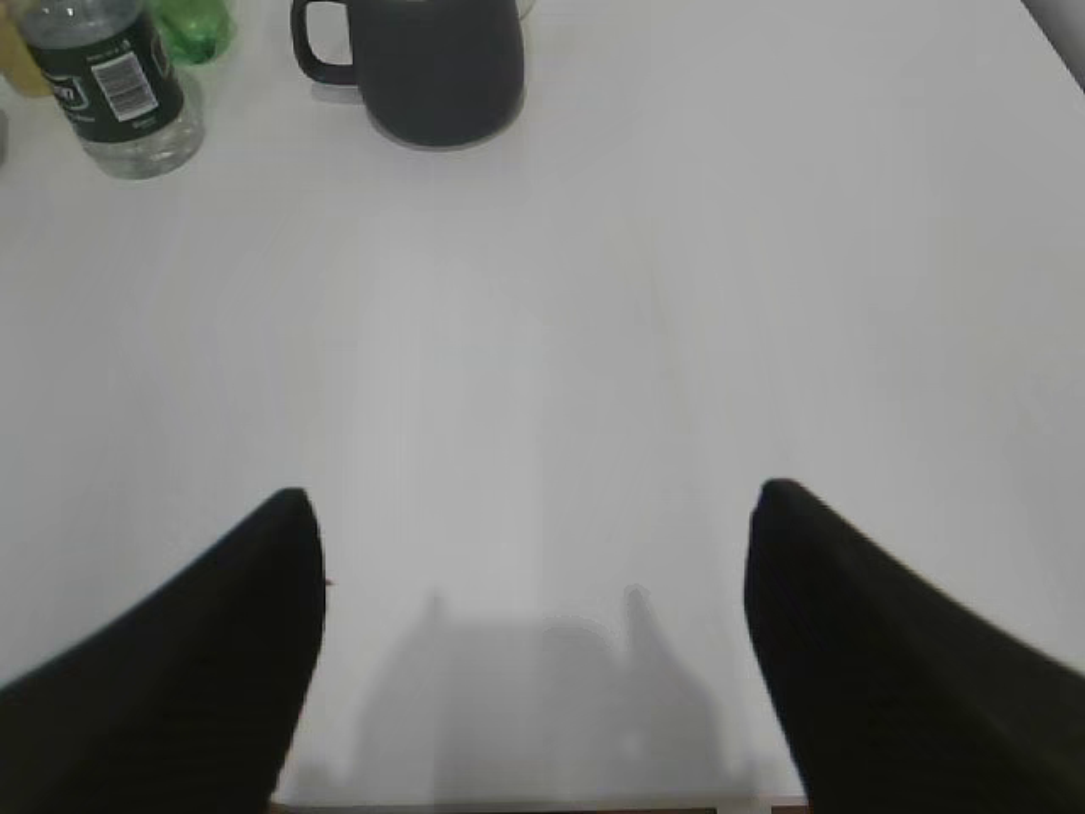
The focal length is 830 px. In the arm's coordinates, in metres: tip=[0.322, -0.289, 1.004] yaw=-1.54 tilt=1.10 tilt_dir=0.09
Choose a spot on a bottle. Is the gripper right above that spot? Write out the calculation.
Bottle: at (99, 51)
Spot straight below the gripper: (593, 803)
Error right in the image: about -0.191 m
Error up in the image: about 0.279 m
Image right, in the arm's axes = (cos(yaw), sin(yaw)) = (cos(-1.54), sin(-1.54)) = (0.031, -1.000)
Image up, in the arm's axes = (-sin(yaw), cos(yaw)) = (1.000, 0.031)
Move = error right * image right + error up * image up = -0.191 * (0.031, -1.000) + 0.279 * (1.000, 0.031) = (0.273, 0.200) m
New position = tip + move = (0.322, -0.289) + (0.273, 0.200) = (0.595, -0.089) m
Distance to move = sqrt(0.273^2 + 0.200^2) = 0.338 m
Lined up (within 0.02 m)? 0.338 >= 0.02, so no
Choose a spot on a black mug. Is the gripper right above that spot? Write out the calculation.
Black mug: at (434, 72)
Spot straight below the gripper: (593, 803)
Error right in the image: about -0.057 m
Error up in the image: about 0.309 m
Image right, in the arm's axes = (cos(yaw), sin(yaw)) = (cos(-1.54), sin(-1.54)) = (0.031, -1.000)
Image up, in the arm's axes = (-sin(yaw), cos(yaw)) = (1.000, 0.031)
Move = error right * image right + error up * image up = -0.057 * (0.031, -1.000) + 0.309 * (1.000, 0.031) = (0.307, 0.067) m
New position = tip + move = (0.322, -0.289) + (0.307, 0.067) = (0.629, -0.222) m
Distance to move = sqrt(0.307^2 + 0.067^2) = 0.314 m
Lined up (within 0.02 m)? 0.314 >= 0.02, so no
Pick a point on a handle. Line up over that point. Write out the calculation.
Handle: at (333, 75)
Spot straight below the gripper: (593, 803)
Error right in the image: about -0.115 m
Error up in the image: about 0.337 m
Image right, in the arm's axes = (cos(yaw), sin(yaw)) = (cos(-1.54), sin(-1.54)) = (0.031, -1.000)
Image up, in the arm's axes = (-sin(yaw), cos(yaw)) = (1.000, 0.031)
Move = error right * image right + error up * image up = -0.115 * (0.031, -1.000) + 0.337 * (1.000, 0.031) = (0.333, 0.125) m
New position = tip + move = (0.322, -0.289) + (0.333, 0.125) = (0.655, -0.164) m
Distance to move = sqrt(0.333^2 + 0.125^2) = 0.356 m
Already lined up (within 0.02 m)? 0.356 >= 0.02, so no
